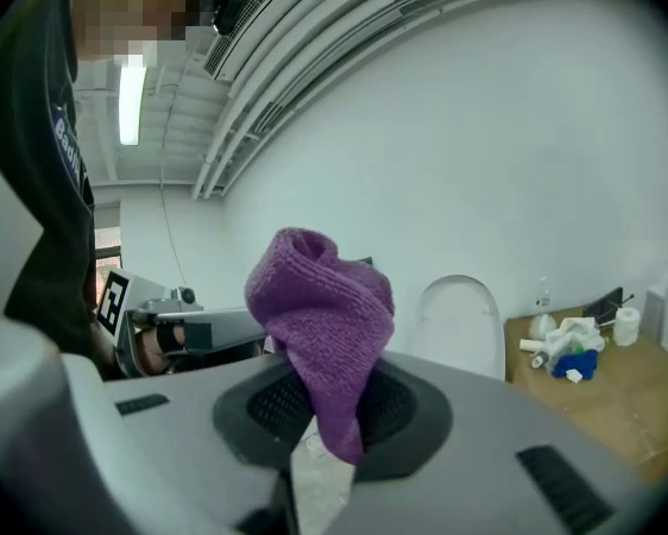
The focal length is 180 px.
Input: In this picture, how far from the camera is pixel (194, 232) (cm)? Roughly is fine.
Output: 218 centimetres
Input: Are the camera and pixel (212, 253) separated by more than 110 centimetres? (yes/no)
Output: yes
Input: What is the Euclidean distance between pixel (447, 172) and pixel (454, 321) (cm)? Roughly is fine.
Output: 73 centimetres
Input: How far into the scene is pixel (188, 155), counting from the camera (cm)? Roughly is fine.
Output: 166 centimetres
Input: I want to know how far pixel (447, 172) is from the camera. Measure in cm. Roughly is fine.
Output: 76 centimetres
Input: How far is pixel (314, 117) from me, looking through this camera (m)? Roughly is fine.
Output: 1.19 metres
